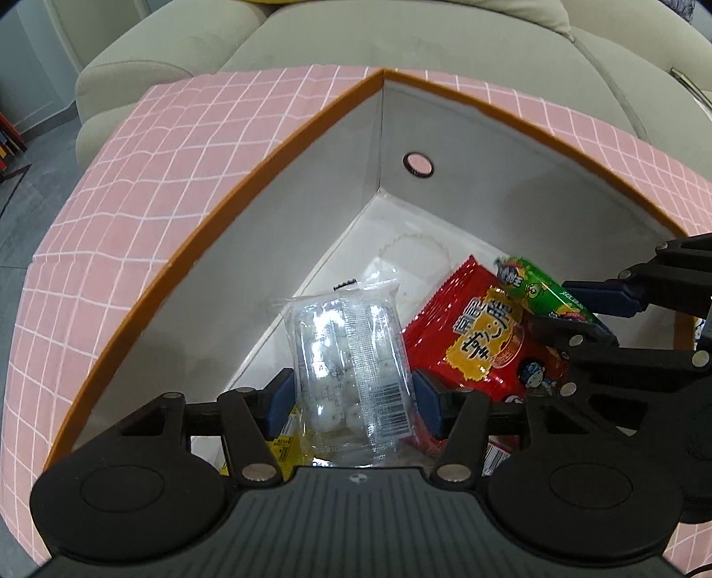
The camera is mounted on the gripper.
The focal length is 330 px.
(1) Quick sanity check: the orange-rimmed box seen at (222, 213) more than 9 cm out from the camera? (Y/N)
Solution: Y
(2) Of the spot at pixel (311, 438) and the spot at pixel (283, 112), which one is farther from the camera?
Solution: The spot at pixel (283, 112)
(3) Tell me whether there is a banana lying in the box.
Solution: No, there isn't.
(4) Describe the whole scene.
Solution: A box with an orange-brown rim sits on a pink checked cloth and holds several packets, including a clear one and a red one. Black gripper jaws reach in from the bottom and the right. A pale sofa stands in the background.
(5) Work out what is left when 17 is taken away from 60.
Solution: 43
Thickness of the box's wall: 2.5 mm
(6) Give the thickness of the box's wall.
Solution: 2.5 mm
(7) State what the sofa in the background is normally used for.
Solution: It is used for sitting or lounging on.
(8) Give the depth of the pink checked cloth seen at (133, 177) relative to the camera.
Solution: 28.4 cm
